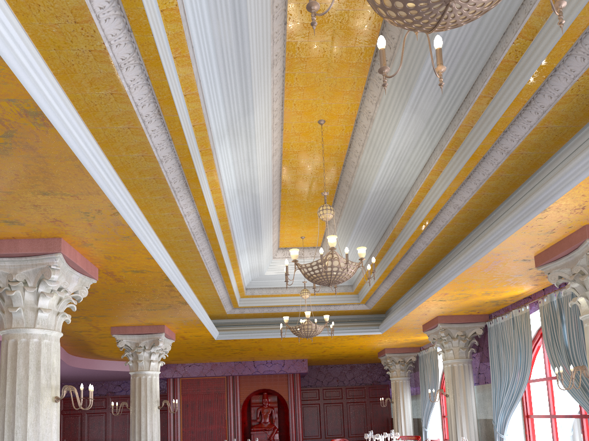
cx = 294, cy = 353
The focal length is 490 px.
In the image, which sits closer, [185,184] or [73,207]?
[73,207]

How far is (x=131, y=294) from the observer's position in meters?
7.30

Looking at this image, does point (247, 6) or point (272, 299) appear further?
point (272, 299)

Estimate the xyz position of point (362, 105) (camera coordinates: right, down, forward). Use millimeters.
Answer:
(789, -2869, 5704)

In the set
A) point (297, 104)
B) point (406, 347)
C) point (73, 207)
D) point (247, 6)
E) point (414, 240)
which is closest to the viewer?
point (247, 6)

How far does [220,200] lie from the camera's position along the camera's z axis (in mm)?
6227

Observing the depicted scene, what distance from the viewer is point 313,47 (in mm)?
4832

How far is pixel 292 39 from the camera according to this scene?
472 centimetres

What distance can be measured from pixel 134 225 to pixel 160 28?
1838 millimetres

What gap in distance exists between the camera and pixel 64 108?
3084mm

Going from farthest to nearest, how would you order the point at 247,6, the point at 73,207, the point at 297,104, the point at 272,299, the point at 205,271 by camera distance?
the point at 272,299 > the point at 205,271 > the point at 297,104 > the point at 73,207 > the point at 247,6

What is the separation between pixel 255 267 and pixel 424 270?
3.45m

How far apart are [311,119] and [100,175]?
10.3 feet

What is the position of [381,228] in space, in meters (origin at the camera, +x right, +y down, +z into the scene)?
(1.41, -2.02, 8.02)

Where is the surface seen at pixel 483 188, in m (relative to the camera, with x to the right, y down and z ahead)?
(2.11, -1.84, 5.50)

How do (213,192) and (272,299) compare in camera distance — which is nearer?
(213,192)

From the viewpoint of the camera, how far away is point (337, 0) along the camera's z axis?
14.1 feet

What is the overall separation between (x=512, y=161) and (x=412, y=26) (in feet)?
11.2

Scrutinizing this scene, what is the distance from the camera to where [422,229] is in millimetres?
6955

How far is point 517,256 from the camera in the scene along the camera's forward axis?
6.25m

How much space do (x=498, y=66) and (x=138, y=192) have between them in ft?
11.8

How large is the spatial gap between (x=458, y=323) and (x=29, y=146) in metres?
8.52

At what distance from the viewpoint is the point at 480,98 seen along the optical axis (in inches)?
173
